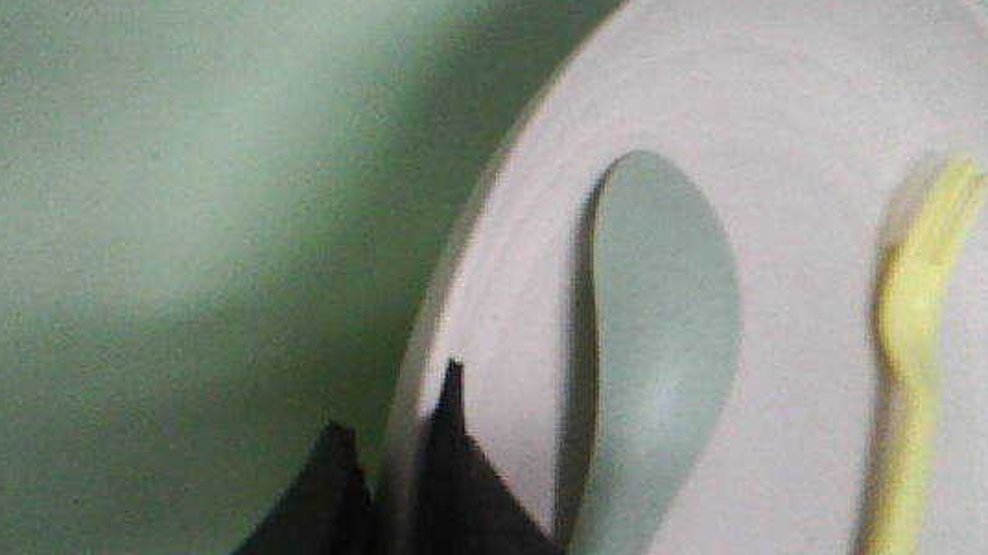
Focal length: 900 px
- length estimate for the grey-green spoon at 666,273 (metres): 0.081
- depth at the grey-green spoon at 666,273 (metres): 0.186
